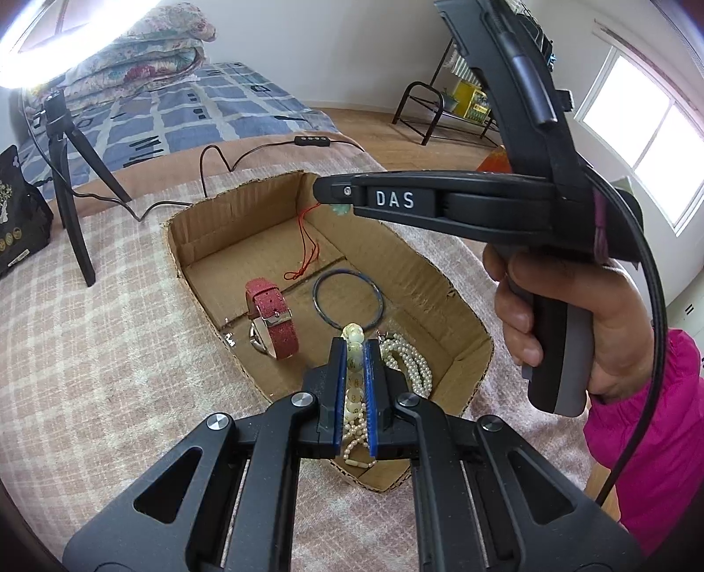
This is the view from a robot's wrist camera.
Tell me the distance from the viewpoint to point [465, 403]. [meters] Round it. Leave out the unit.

0.16

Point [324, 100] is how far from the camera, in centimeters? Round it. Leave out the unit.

149

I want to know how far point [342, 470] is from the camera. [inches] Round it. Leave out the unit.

5

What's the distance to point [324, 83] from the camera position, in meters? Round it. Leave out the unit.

1.38

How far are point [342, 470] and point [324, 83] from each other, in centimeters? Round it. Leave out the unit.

184

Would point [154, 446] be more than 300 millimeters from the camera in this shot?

No

